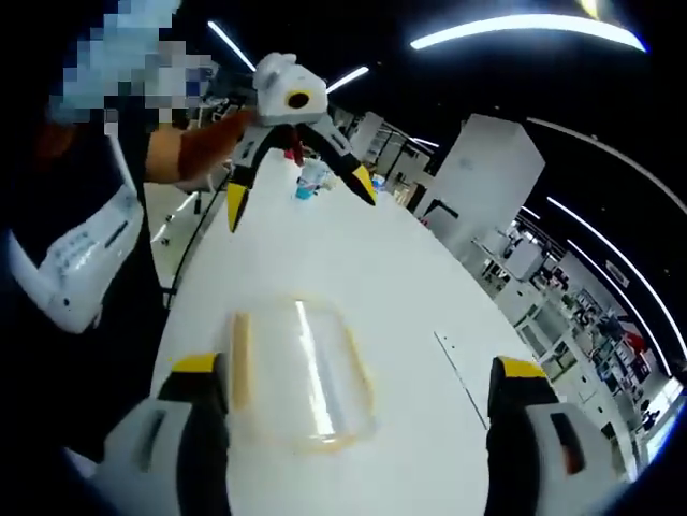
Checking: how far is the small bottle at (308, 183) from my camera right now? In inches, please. It's 32.3 in away.
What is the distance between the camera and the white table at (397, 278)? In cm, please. The white table at (397, 278) sits about 68.3 cm away.
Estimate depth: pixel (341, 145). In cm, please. About 24.4 cm from the camera.
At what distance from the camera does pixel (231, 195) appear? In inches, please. 7.7 in, roughly.
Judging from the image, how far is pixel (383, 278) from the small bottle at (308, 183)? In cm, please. Looks like 47.1 cm.
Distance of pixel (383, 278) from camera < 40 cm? No.
